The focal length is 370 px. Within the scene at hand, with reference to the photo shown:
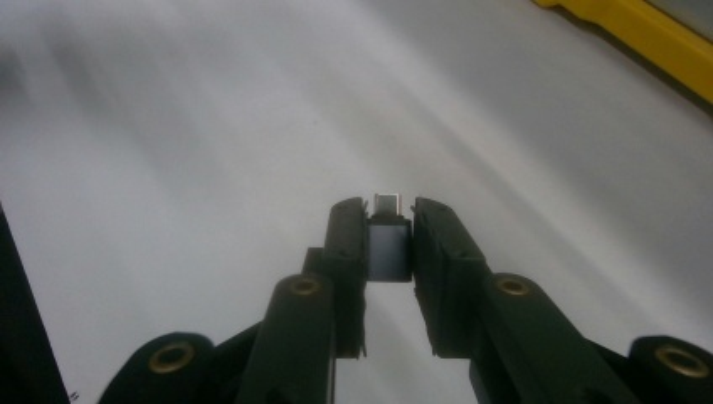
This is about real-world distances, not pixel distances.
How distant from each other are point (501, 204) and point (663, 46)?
0.118 meters

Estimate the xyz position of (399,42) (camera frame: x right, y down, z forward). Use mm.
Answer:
(25, -91, 208)

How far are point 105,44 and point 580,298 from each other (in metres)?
0.277

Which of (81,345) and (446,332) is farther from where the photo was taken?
(81,345)

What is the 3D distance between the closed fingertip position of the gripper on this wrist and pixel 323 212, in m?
0.058

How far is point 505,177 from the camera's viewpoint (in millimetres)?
172

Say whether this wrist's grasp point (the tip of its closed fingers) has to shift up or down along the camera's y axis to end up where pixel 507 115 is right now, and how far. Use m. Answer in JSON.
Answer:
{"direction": "up", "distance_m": 0.053}

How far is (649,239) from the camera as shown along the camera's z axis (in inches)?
6.28

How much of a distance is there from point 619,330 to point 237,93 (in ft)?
0.675

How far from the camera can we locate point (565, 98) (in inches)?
7.51

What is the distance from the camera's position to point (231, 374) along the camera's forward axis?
0.063 meters

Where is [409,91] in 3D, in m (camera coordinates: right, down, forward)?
(0.029, -0.059, 0.193)

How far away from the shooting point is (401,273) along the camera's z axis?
0.302 ft

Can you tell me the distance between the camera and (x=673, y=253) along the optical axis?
157 mm

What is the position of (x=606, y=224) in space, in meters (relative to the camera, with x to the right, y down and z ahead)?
(0.113, 0.010, 0.162)

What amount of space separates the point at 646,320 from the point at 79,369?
224 mm

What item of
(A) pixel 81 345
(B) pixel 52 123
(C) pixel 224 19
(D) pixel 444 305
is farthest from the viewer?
(C) pixel 224 19

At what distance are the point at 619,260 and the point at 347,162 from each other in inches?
5.01

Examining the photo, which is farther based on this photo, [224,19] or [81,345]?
[224,19]

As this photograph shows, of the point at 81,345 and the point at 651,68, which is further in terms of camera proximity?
the point at 651,68

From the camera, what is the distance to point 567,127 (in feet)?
0.602

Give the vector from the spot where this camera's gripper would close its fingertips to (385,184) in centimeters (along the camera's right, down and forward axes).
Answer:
(0.5, -1.7, 5.9)

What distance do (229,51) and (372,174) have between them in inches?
4.40

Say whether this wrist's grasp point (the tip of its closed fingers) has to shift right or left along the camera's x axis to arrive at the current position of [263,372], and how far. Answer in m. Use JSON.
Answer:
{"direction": "left", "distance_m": 0.022}

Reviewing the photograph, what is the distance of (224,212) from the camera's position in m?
0.165

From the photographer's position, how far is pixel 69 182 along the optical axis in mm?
172

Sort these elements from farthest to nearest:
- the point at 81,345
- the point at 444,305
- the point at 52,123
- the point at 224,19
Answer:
1. the point at 224,19
2. the point at 52,123
3. the point at 81,345
4. the point at 444,305
